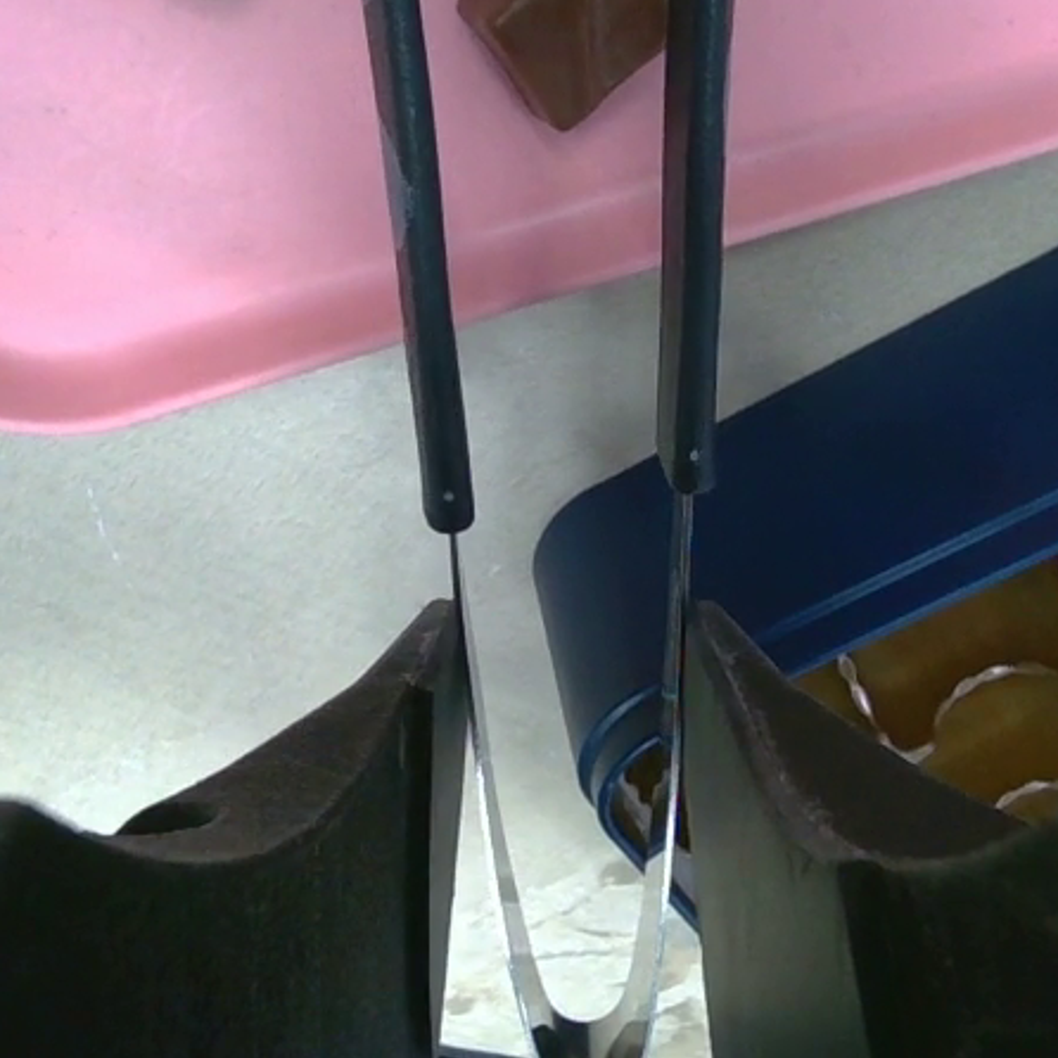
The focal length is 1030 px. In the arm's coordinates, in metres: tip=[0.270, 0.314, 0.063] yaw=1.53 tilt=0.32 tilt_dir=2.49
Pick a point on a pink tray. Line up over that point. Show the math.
Pink tray: pixel (24, 160)
Where the gripper would land: (523, 431)
Gap right in the picture ≈ -0.069 m
Gap up in the picture ≈ 0.055 m
Picture right, in the arm's axes = (cos(yaw), sin(yaw)) = (cos(1.53), sin(1.53)) = (0.041, 0.999)
Picture up, in the arm's axes = (-sin(yaw), cos(yaw)) = (-0.999, 0.041)
Move = gap right × picture right + gap up × picture up = -0.069 × (0.041, 0.999) + 0.055 × (-0.999, 0.041) = (-0.058, -0.067) m
Target = tip + move = (0.270, 0.314) + (-0.058, -0.067) = (0.212, 0.247) m
Distance to move = √((-0.058)² + (-0.067)²) = 0.089 m
Lined up before moving (within 0.02 m)? 0.089 ≥ 0.02, so no
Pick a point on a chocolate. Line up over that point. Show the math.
Chocolate: pixel (563, 10)
Where the gripper would land: (523, 431)
Gap right in the picture ≈ 0.006 m
Gap up in the picture ≈ 0.074 m
Picture right, in the arm's axes = (cos(yaw), sin(yaw)) = (cos(1.53), sin(1.53)) = (0.041, 0.999)
Picture up, in the arm's axes = (-sin(yaw), cos(yaw)) = (-0.999, 0.041)
Move = gap right × picture right + gap up × picture up = 0.006 × (0.041, 0.999) + 0.074 × (-0.999, 0.041) = (-0.074, 0.009) m
Target = tip + move = (0.270, 0.314) + (-0.074, 0.009) = (0.196, 0.323) m
Distance to move = √((-0.074)² + 0.009²) = 0.075 m
Lined up before moving (within 0.02 m)? 0.075 ≥ 0.02, so no
